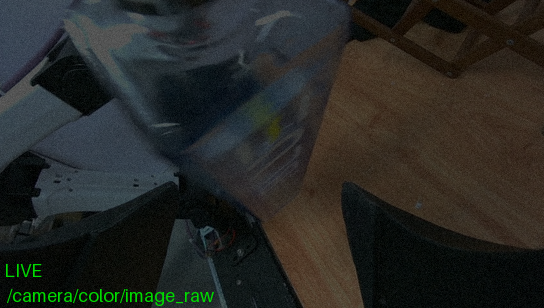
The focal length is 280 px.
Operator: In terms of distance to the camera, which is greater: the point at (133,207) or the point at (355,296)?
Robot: point at (355,296)
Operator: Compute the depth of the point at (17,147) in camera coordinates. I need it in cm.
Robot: 32.1
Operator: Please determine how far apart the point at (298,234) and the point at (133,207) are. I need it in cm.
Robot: 40.5
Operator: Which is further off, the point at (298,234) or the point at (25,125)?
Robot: point at (298,234)
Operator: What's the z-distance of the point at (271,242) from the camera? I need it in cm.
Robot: 50.1
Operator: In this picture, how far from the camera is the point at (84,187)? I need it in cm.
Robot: 40.8
